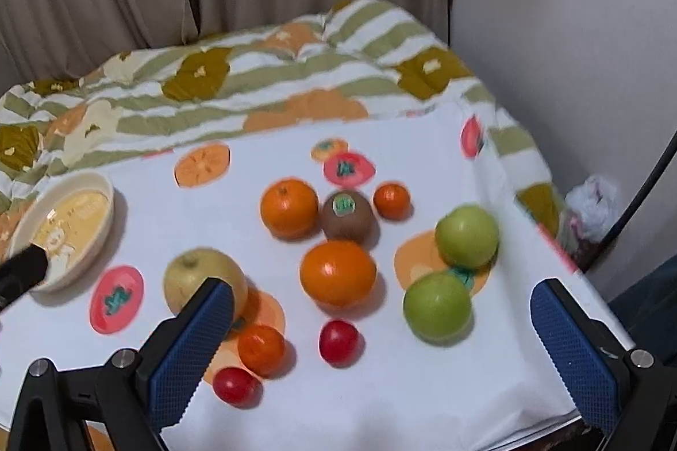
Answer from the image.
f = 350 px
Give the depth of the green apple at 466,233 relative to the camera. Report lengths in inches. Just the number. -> 11.3
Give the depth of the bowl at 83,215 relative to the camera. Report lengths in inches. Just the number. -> 13.8
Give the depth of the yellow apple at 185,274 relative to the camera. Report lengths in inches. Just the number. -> 9.6
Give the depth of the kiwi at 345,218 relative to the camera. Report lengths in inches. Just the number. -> 12.3
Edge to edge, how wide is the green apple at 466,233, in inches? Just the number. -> 2.2
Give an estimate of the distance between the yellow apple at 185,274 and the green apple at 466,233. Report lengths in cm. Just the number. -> 23.4
